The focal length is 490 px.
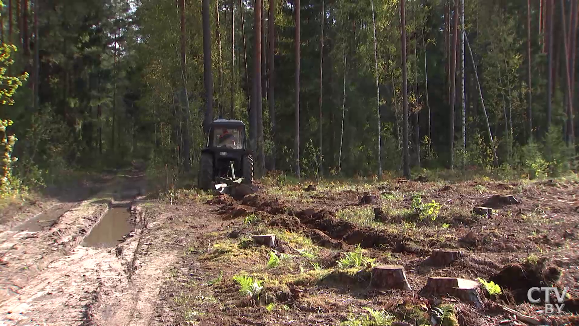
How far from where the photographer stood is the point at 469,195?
1303cm

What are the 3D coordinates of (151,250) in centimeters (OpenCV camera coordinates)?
(-242, 154, 862)

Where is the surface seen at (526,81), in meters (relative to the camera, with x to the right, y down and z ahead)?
(15.43, -5.33, 32.03)

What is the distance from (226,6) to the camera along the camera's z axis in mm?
31000

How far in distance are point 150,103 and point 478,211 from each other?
91.2ft

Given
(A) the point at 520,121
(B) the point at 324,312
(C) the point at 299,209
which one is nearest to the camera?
(B) the point at 324,312

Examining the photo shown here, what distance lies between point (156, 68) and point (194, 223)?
1880 cm

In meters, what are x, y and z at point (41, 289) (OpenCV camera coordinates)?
(-3.24, 1.64, 6.42)

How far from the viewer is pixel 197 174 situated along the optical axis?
874 inches

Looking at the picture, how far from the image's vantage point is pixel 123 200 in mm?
18250

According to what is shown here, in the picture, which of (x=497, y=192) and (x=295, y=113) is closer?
(x=497, y=192)

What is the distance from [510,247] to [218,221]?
22.7 feet

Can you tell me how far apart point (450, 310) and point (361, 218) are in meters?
5.61

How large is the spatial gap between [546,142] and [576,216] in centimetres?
1620

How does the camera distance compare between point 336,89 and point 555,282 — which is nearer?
point 555,282

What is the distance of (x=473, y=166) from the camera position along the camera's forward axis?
75.8 ft

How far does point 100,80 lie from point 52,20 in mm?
10423

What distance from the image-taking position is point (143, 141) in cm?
5272

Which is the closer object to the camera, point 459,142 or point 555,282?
point 555,282

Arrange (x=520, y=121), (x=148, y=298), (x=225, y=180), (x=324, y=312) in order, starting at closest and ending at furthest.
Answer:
(x=324, y=312), (x=148, y=298), (x=225, y=180), (x=520, y=121)

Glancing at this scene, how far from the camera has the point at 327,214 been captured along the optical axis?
10.6 m

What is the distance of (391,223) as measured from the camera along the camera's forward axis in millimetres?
9375

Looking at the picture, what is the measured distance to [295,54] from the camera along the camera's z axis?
27031mm
